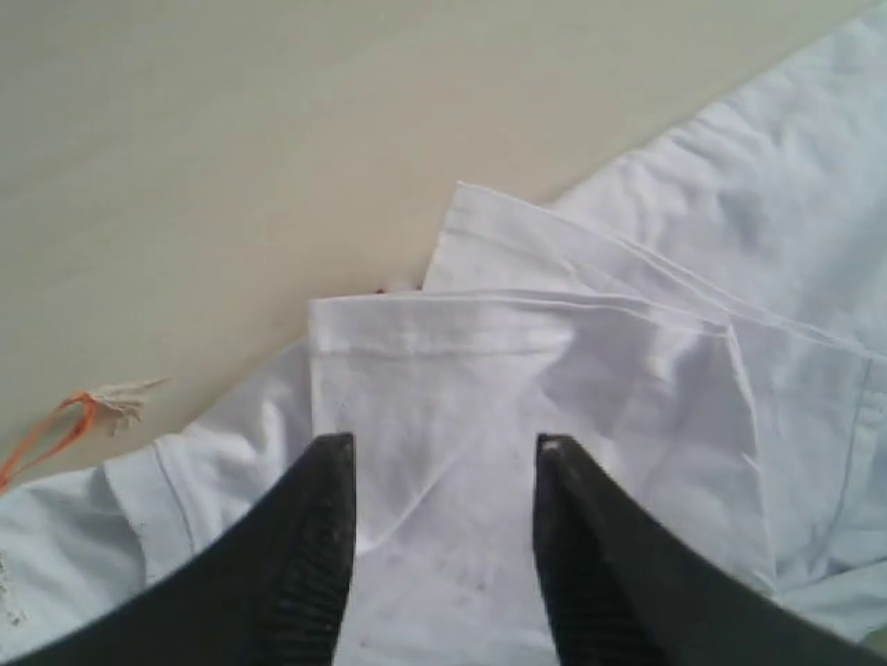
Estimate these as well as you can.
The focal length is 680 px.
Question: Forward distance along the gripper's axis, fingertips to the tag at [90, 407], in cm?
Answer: 14.2 cm.

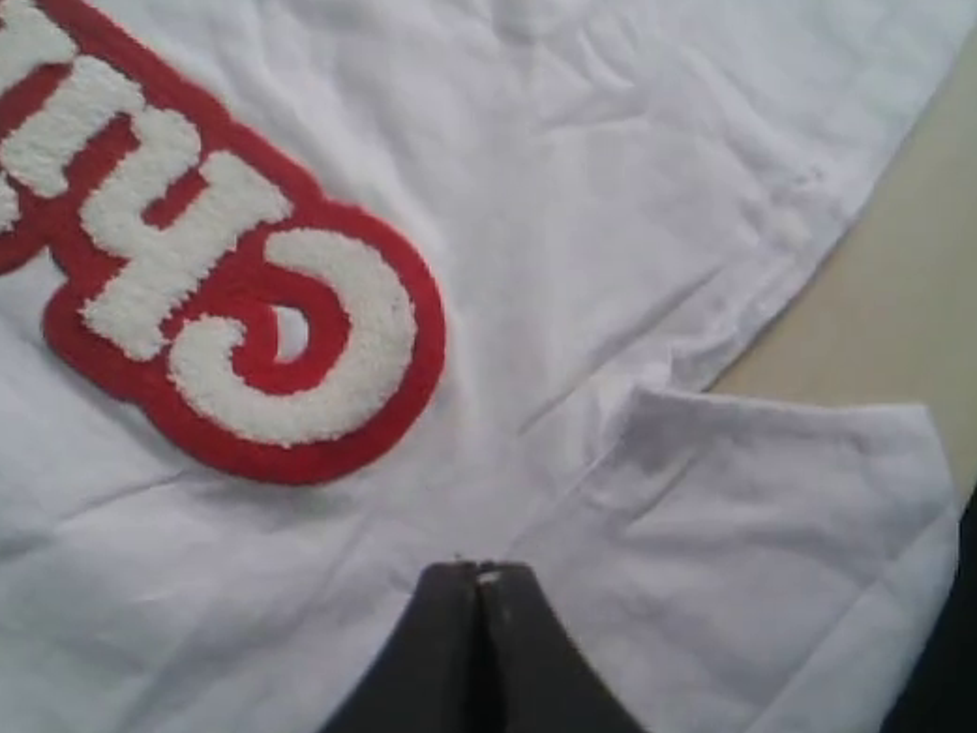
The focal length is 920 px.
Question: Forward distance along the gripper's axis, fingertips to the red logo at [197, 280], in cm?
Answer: 15.7 cm.

